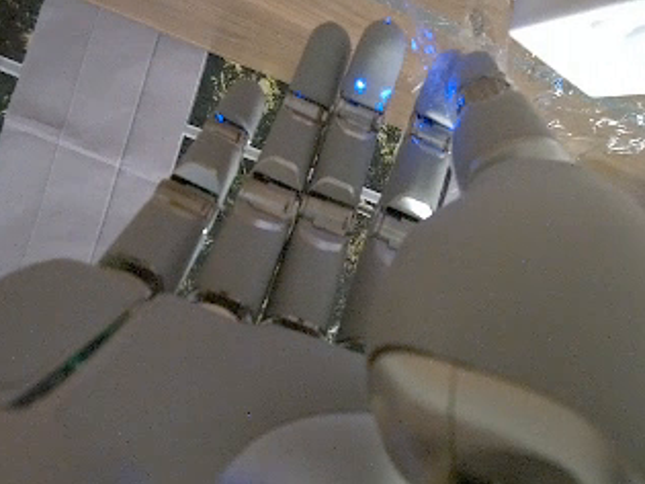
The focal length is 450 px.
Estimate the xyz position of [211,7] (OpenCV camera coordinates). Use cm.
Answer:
(-8.6, -17.1, 35.8)

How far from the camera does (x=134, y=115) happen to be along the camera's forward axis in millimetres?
478

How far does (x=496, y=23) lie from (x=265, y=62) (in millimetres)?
268

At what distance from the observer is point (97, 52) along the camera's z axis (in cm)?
46.2

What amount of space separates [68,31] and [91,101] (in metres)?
0.063

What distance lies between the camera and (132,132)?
480 millimetres

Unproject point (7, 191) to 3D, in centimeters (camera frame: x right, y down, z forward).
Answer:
(-30.1, -4.6, 46.3)

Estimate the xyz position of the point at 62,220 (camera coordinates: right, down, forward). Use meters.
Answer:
(-0.256, -0.021, 0.476)

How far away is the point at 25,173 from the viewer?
46.4cm

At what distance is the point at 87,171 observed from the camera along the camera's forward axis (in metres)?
0.475

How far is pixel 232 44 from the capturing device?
42.9cm

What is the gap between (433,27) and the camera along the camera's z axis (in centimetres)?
26.9

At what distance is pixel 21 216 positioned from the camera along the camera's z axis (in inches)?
18.43

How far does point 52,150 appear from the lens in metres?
0.465
